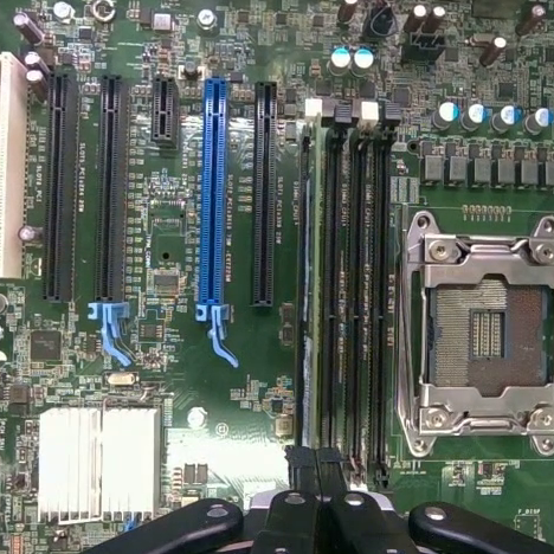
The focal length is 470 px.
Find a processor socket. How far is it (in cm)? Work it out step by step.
Pixel: (490, 330)
Edges: (492, 236), (492, 435)
Size in the image = 435 - 236 = 199 px
Physical size: about 8.4 cm
Depth = focal length * physical size / size in the image = 470 * 8.4 / 199 = 19.8 cm
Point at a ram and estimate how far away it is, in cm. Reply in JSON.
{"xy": [315, 297], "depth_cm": 19.3}
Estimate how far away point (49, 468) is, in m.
0.18
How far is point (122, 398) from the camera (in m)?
0.19
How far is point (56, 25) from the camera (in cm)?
19.1
